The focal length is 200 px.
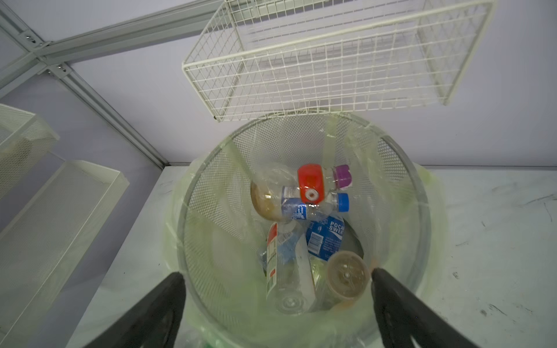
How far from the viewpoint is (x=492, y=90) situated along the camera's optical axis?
33.6cm

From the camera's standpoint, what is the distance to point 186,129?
582 mm

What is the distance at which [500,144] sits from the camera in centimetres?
41.4

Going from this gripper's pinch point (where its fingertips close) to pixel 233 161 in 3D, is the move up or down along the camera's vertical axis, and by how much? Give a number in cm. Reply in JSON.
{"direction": "up", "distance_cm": 6.1}

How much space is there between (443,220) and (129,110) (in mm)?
720

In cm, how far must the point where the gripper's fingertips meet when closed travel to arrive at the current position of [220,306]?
13.6

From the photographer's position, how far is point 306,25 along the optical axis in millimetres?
307

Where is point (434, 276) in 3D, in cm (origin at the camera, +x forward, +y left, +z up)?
(14.6, -11.9, -7.6)

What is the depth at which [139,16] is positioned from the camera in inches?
13.71

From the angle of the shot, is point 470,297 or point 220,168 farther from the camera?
point 470,297

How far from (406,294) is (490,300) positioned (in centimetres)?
44.2

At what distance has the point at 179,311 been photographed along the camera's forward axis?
0.298 ft

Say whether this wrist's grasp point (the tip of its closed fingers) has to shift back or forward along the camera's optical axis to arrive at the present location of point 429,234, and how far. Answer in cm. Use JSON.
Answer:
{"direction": "forward", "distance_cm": 6.5}

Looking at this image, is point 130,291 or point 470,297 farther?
point 130,291

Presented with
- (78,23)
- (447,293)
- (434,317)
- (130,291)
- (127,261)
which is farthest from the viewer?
(127,261)

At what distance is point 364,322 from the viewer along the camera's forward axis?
0.464 feet

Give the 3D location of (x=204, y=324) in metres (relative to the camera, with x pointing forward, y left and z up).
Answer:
(0.152, 0.055, -0.113)

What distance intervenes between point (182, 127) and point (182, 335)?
1.576ft

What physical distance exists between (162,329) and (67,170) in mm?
608

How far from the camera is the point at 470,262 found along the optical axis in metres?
0.366

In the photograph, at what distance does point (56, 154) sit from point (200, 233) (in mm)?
495

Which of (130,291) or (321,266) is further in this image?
(130,291)

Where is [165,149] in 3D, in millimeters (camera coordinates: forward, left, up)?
(688, 386, 62)

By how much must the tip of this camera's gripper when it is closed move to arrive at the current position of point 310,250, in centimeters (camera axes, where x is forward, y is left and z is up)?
(24.5, -6.1, -8.4)

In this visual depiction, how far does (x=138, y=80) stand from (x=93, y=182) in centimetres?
28.8

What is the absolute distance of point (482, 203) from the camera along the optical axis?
16.28 inches

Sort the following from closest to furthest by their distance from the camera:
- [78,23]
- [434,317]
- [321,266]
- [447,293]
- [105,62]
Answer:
[434,317] < [321,266] < [447,293] < [78,23] < [105,62]
